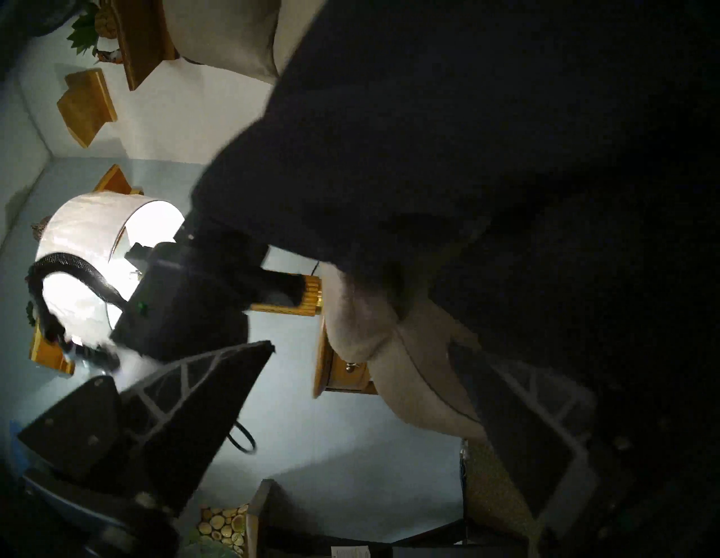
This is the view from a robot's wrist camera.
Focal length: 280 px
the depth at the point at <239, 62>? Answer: 51.1 cm
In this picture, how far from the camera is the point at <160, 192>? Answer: 129.0 cm
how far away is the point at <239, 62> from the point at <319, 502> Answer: 129.9 cm
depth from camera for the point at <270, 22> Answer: 42.9 cm
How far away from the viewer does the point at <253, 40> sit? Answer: 45.3 cm
